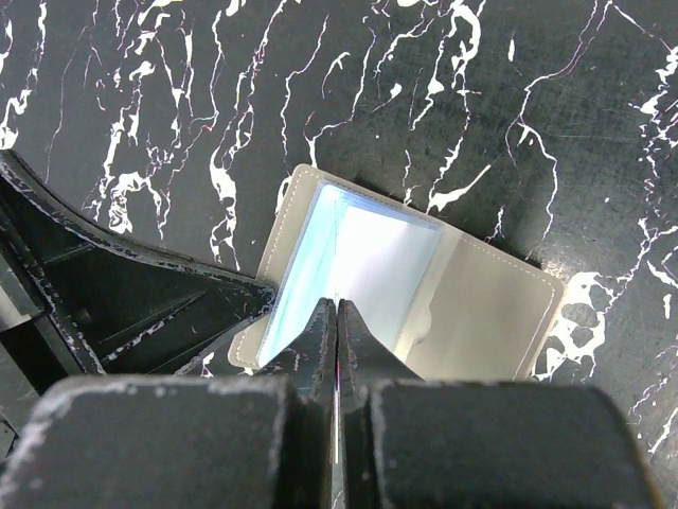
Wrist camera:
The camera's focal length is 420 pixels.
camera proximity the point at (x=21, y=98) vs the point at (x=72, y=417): the point at (x=72, y=417)
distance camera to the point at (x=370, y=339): 10.6 cm
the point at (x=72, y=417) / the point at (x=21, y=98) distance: 40.6 cm
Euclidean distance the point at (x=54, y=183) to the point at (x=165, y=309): 23.4 cm
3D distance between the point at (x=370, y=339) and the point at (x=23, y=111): 37.3 cm
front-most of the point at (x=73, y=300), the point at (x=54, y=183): the point at (x=73, y=300)
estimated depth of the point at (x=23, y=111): 33.0 cm
